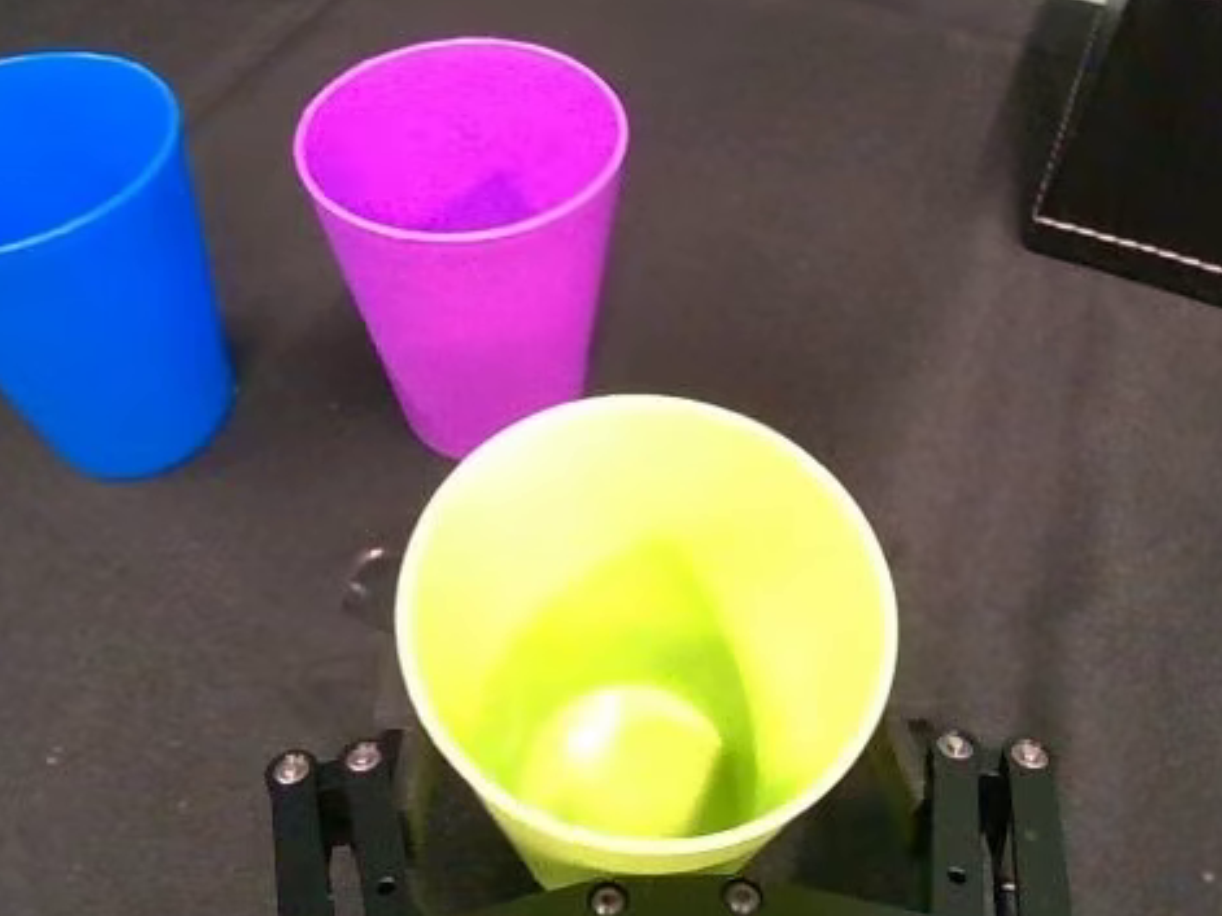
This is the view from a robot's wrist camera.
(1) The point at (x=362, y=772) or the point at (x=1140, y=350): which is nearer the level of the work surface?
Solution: point at (x=1140, y=350)
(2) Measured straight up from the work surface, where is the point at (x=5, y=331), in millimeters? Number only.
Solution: 61
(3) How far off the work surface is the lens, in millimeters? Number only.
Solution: 201
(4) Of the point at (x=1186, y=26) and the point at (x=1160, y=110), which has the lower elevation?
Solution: point at (x=1160, y=110)
